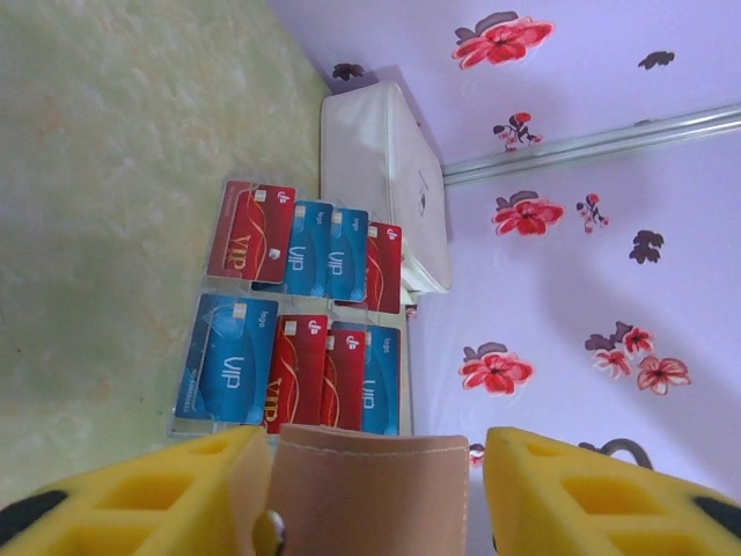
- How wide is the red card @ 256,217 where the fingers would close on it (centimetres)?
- 5.4 cm.
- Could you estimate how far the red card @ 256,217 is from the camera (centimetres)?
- 35.3 cm.
